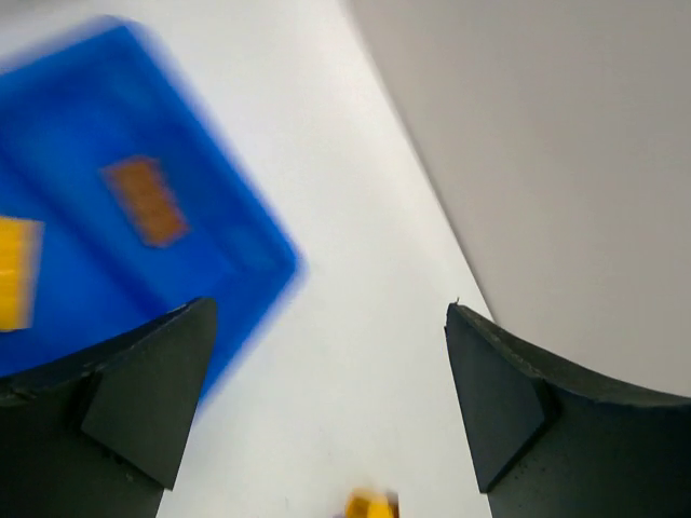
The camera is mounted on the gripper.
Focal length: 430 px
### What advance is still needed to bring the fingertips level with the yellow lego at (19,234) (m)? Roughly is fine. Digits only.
0.08

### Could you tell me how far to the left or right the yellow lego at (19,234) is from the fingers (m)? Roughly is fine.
0.18 left

